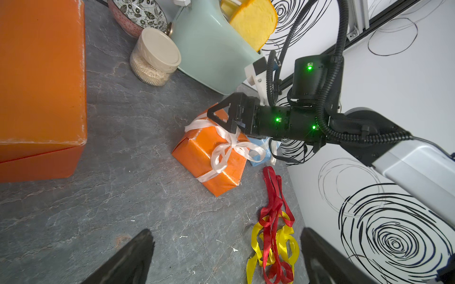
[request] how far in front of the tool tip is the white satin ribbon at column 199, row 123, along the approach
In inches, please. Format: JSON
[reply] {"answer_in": 9.1}
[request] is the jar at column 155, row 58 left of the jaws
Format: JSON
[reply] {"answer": true}
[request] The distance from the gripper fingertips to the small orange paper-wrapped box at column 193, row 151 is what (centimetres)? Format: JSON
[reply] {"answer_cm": 21.5}
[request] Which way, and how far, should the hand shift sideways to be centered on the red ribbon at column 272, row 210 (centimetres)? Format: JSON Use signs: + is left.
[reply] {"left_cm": -14.0}
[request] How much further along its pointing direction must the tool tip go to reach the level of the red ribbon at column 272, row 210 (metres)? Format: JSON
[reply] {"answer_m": 0.277}
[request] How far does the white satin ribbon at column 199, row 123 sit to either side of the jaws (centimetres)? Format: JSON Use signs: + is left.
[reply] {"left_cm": 5.1}
